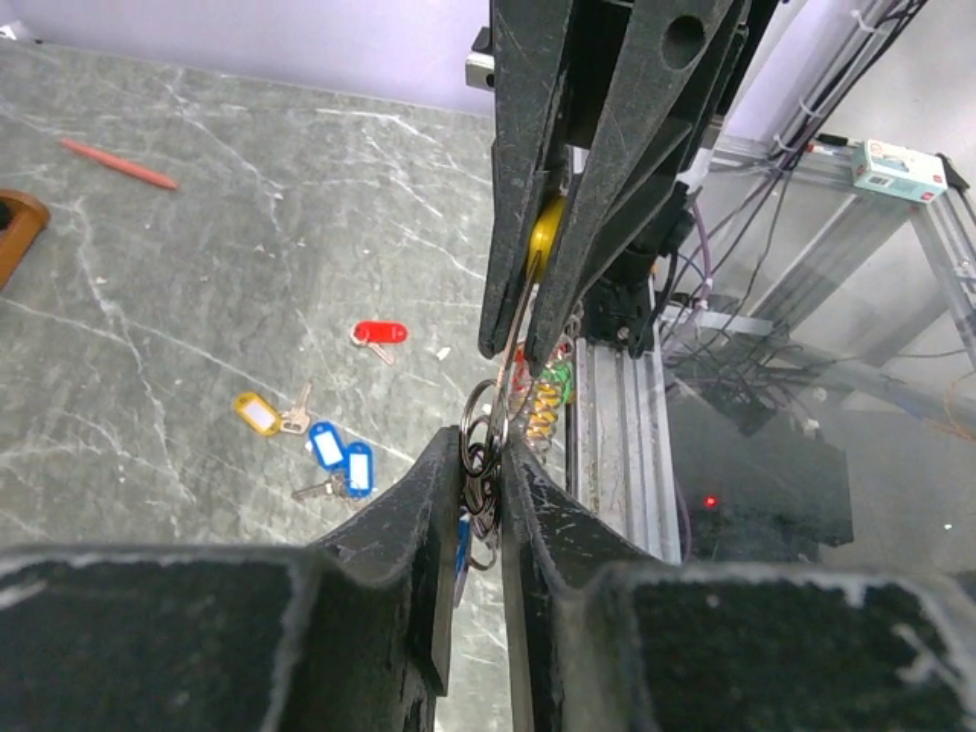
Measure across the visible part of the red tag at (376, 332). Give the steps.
Real size ≈ 4.9 cm
Edges: (354, 331), (406, 334)
Apparent size = √((406 − 354)² + (334 − 331)²) = 52 px
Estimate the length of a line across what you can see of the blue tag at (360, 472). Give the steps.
Real size ≈ 4.6 cm
Edges: (359, 442), (361, 495)
Apparent size = √((361 − 359)² + (495 − 442)²) = 53 px
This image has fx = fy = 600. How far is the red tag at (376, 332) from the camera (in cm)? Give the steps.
Depth = focal length × real size ÷ apparent size = 600 × 4.9 ÷ 52 = 56.5 cm
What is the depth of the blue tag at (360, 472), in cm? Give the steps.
Depth = focal length × real size ÷ apparent size = 600 × 4.6 ÷ 53 = 52.1 cm
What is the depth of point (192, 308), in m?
0.560
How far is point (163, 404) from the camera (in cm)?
50.7
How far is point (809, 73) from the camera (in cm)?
73.8
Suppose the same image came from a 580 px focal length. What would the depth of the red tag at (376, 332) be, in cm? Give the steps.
Depth = focal length × real size ÷ apparent size = 580 × 4.9 ÷ 52 = 54.7 cm
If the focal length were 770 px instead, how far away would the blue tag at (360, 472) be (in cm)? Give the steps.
Depth = focal length × real size ÷ apparent size = 770 × 4.6 ÷ 53 = 66.8 cm
